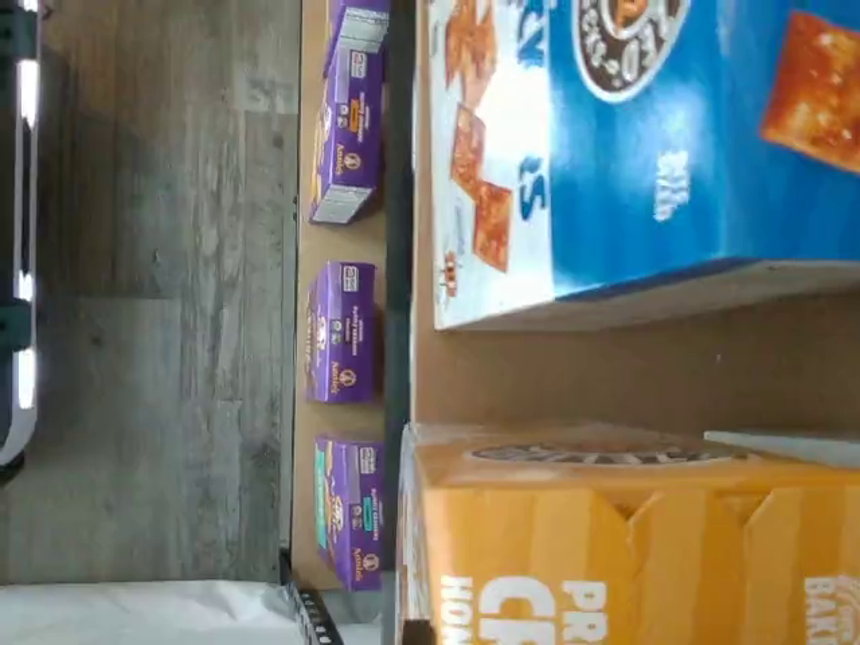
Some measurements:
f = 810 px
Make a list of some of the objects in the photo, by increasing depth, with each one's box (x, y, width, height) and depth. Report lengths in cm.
1. blue cracker box: [427, 0, 433, 329]; 19.5 cm
2. black metal frame: [281, 0, 136, 645]; 38.6 cm
3. purple snack box: [314, 437, 69, 153]; 78.5 cm
4. purple snack box: [305, 261, 71, 142]; 78.8 cm
5. purple snack box: [310, 50, 73, 174]; 80.8 cm
6. white plastic sheet: [0, 582, 302, 63]; 93.0 cm

